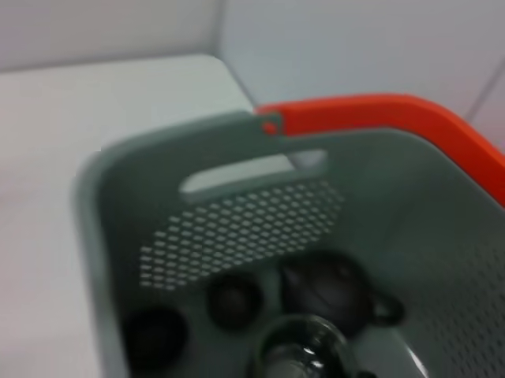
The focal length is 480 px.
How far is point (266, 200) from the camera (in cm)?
36.1
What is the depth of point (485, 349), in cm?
34.9
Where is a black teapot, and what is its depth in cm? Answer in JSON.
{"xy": [325, 285], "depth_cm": 38.5}
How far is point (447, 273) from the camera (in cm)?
36.2
